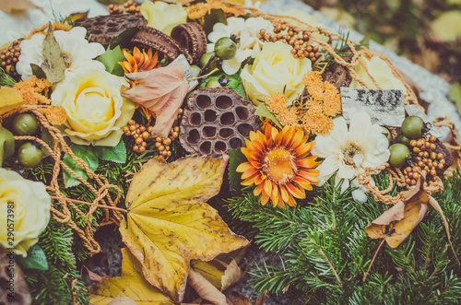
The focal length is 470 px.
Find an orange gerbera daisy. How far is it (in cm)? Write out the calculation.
Position in the image: (279, 165)
Opposite edges: (265, 128), (295, 205)
Apparent span = sqrt((295 - 265)^2 + (205 - 128)^2) = 83 px
Real span: about 8.6 cm
Distance from the camera = focal length * real span / apparent span = 470 * 8.6 / 83 = 48.7 cm
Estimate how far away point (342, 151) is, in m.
0.514
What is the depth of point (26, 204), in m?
0.421
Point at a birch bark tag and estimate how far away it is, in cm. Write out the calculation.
Position in the image: (374, 105)
Opposite edges: (341, 98), (404, 111)
Apparent span = sqrt((404 - 341)^2 + (111 - 98)^2) = 64 px
Real span: about 7.2 cm
Distance from the camera = focal length * real span / apparent span = 470 * 7.2 / 64 = 52.9 cm
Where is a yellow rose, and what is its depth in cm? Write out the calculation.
Position in the image: (93, 107)
Opposite edges: (73, 75), (116, 144)
Apparent span = sqrt((116 - 73)^2 + (144 - 75)^2) = 81 px
Real span: about 8.3 cm
Distance from the camera = focal length * real span / apparent span = 470 * 8.3 / 81 = 48.2 cm
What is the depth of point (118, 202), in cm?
50.4
